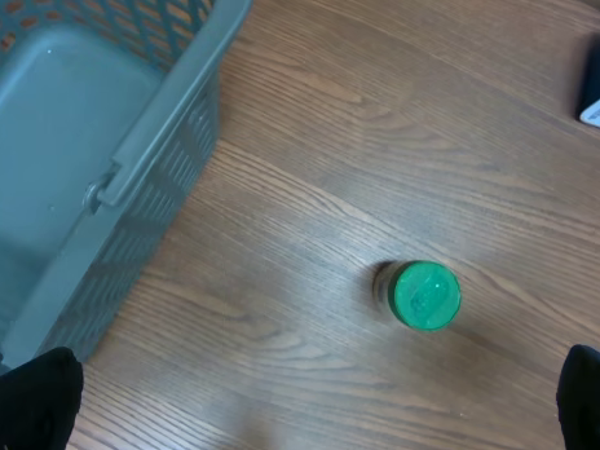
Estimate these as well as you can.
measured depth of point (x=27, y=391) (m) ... 0.077
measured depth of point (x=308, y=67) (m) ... 0.496
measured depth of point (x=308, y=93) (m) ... 0.493
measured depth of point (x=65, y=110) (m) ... 0.470
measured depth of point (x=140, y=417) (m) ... 0.445
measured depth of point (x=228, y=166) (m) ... 0.477
